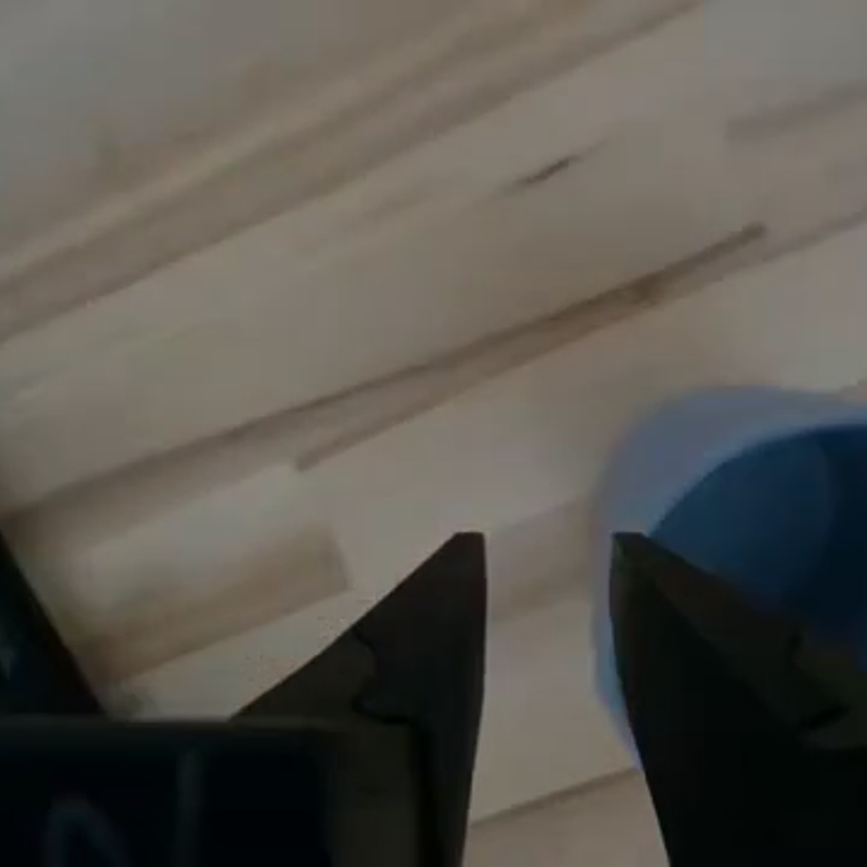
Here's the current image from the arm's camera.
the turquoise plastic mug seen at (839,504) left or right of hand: right
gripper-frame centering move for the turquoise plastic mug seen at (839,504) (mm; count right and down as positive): 96, 40
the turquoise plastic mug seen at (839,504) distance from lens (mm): 229
